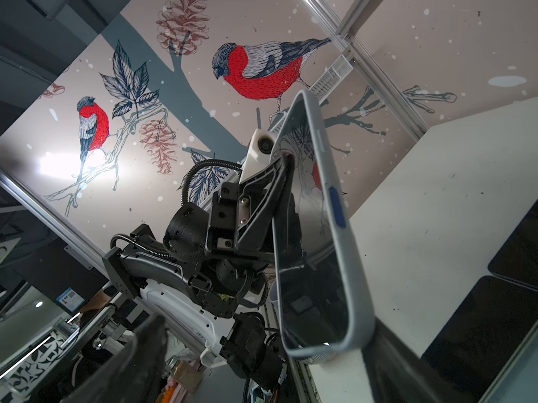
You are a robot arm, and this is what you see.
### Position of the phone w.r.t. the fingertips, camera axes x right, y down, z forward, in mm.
(27, -4, 0)

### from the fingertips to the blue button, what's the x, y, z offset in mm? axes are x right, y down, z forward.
(34, -44, 6)

